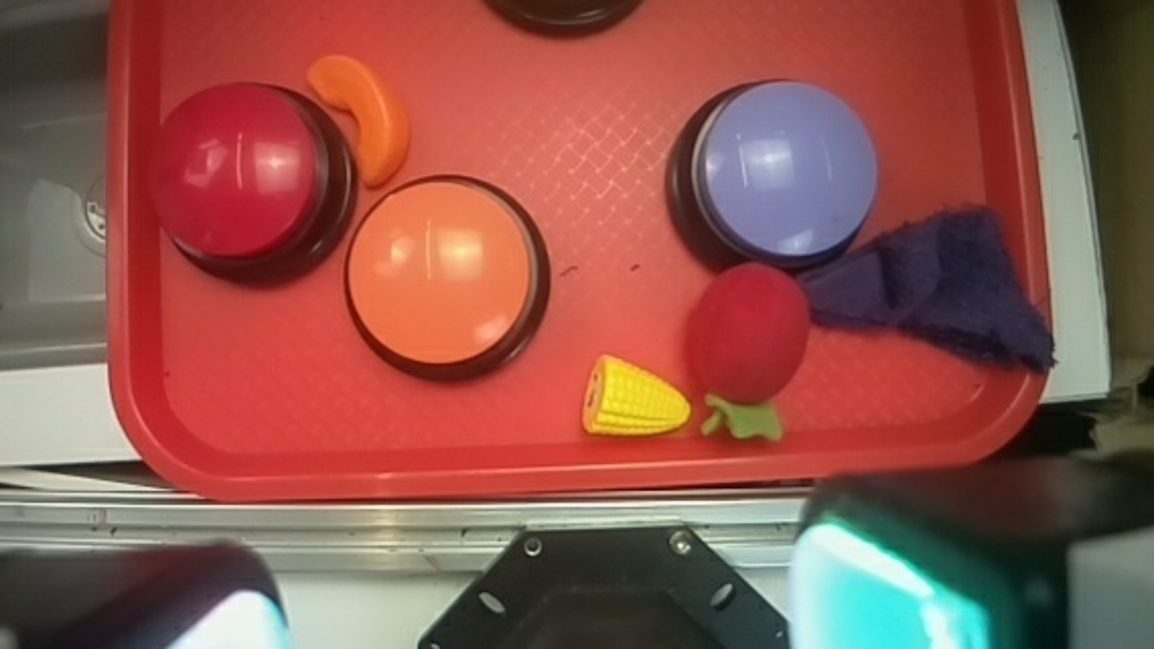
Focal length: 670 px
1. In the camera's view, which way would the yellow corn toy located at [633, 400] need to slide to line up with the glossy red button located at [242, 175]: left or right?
left
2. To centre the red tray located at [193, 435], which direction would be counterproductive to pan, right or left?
right
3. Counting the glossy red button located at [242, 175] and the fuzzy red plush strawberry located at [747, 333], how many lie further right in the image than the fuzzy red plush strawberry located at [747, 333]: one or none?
none
